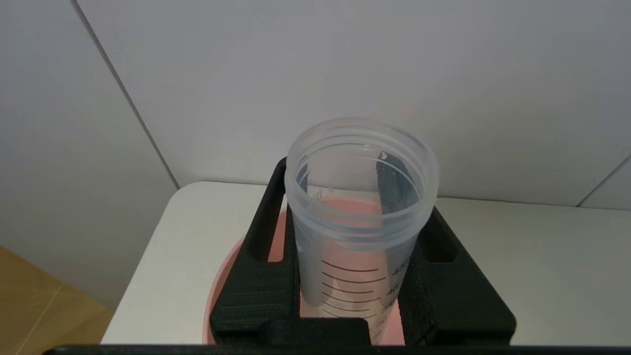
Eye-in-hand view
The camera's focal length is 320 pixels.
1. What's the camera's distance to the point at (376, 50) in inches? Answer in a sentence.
The camera is 8.3 in from the point at (376, 50).
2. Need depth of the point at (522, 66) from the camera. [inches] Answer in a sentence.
Its depth is about 8.2 in.
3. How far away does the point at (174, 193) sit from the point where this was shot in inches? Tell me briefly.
14.5 in, roughly.
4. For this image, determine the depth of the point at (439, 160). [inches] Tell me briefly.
Depth: 11.1 in.
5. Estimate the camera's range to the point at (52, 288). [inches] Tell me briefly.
Maybe 41.8 in.
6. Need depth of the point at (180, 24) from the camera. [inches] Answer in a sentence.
It's roughly 8.2 in from the lens.
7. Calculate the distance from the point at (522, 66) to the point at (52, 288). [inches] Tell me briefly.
Approximately 55.2 in.
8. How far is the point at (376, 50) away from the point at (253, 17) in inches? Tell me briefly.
About 3.3 in.
